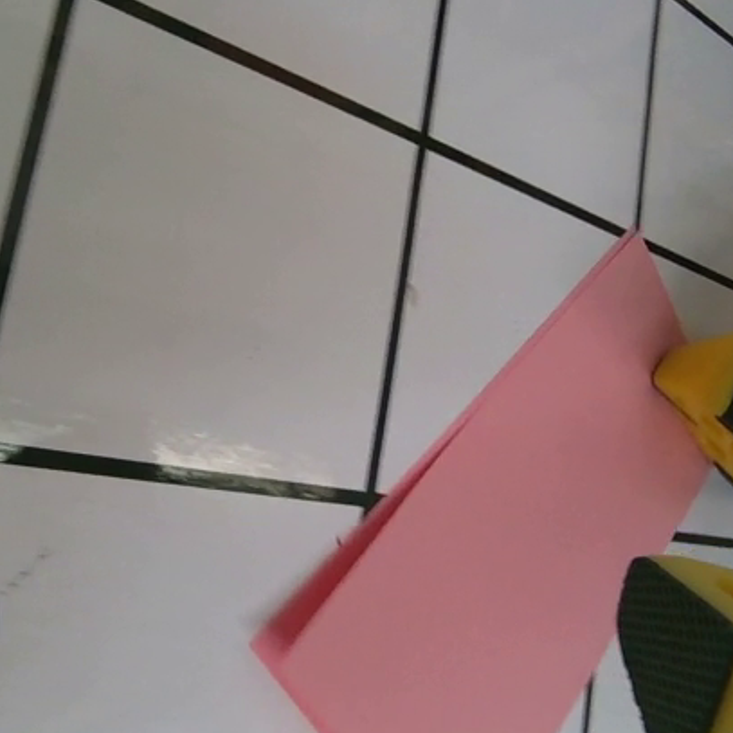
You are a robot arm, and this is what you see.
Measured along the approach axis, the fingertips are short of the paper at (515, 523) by 9.7 cm.
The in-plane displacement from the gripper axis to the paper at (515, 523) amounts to 6.4 cm right and 7.5 cm down.
